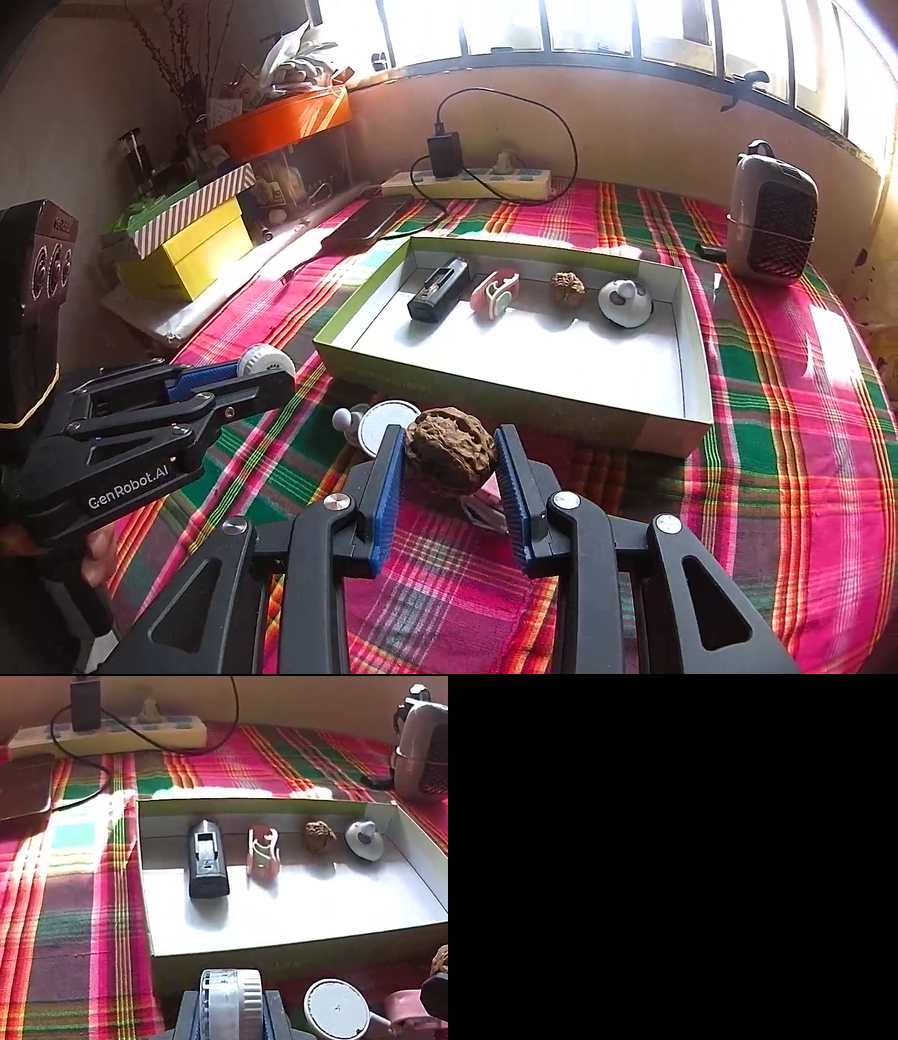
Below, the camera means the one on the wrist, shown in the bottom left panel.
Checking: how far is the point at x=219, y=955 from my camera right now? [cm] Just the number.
17.0
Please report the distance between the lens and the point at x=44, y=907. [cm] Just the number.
22.6
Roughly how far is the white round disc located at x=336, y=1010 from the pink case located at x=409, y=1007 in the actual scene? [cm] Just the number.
5.3
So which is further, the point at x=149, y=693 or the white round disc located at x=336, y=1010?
point at x=149, y=693
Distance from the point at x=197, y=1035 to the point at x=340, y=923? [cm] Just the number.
17.6
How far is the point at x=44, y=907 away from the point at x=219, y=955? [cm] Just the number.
13.1
